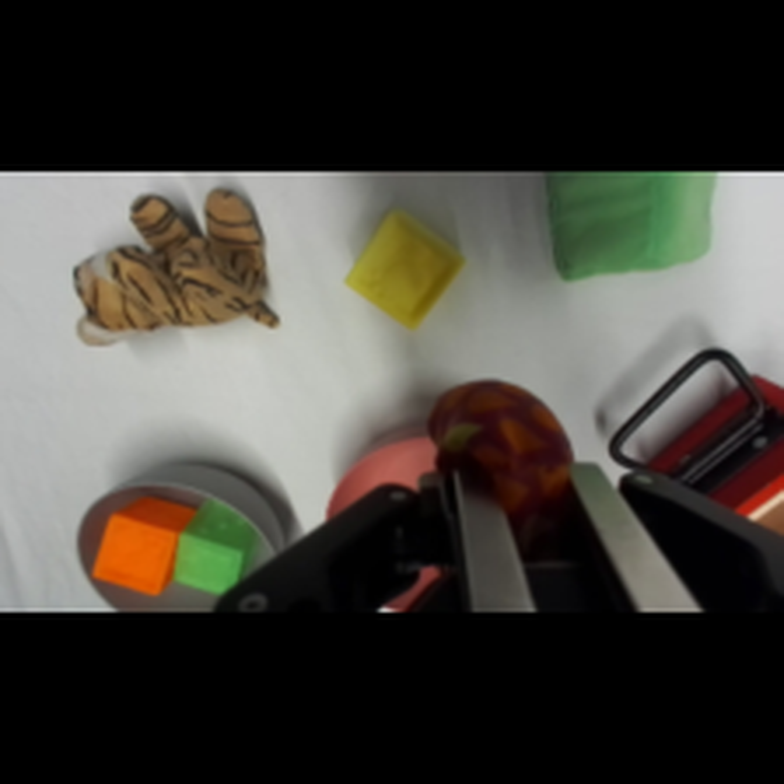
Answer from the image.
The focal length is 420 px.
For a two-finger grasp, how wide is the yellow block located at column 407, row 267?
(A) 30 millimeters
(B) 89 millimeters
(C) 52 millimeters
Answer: C
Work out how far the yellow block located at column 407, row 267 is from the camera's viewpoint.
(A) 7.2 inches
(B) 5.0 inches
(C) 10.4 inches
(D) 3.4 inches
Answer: C
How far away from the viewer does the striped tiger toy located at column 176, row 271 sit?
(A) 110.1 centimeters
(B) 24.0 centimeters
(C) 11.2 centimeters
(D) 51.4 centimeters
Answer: B
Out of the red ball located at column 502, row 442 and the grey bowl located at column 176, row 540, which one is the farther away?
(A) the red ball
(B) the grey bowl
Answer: B
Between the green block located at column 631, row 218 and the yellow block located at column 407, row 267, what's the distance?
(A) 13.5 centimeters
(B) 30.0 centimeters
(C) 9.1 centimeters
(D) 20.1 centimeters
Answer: A
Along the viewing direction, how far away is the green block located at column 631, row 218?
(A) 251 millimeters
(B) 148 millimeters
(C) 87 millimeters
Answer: A
